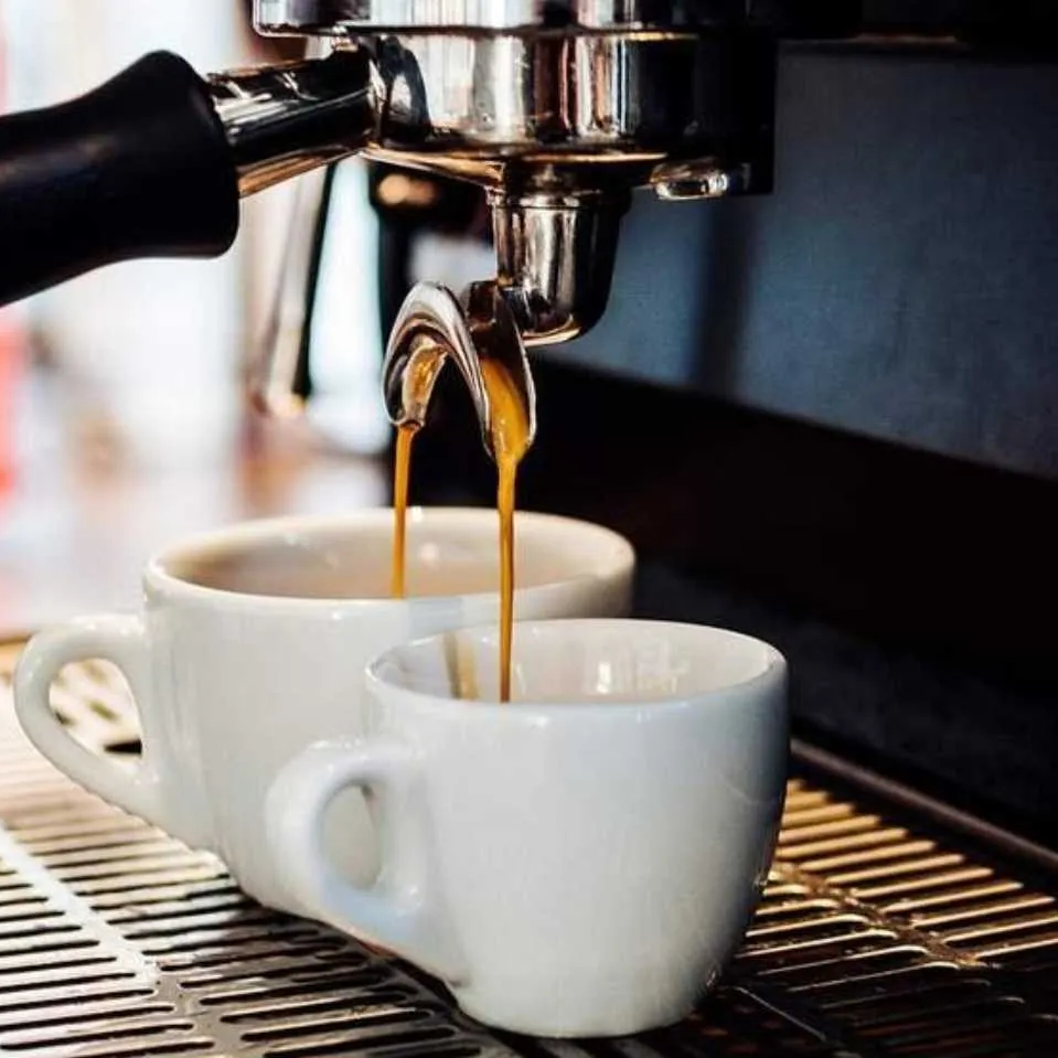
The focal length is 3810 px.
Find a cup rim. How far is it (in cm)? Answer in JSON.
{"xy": [354, 517], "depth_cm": 71.0}
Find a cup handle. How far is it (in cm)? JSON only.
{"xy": [401, 846], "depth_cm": 59.4}
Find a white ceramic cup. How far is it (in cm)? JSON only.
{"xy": [289, 656], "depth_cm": 63.4}
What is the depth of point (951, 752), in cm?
71.6
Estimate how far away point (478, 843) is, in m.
0.582
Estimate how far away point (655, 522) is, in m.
0.798
